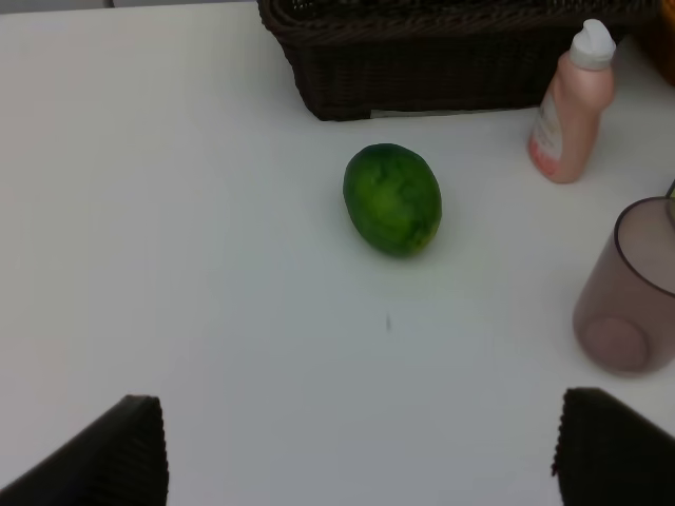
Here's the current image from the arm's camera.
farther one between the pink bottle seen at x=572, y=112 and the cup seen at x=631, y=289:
the pink bottle
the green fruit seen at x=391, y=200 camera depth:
16.6 inches
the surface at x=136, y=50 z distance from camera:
23.4 inches
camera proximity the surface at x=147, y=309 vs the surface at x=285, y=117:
the surface at x=147, y=309
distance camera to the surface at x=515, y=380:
15.7 inches
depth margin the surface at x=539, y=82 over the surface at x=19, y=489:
16.7 inches
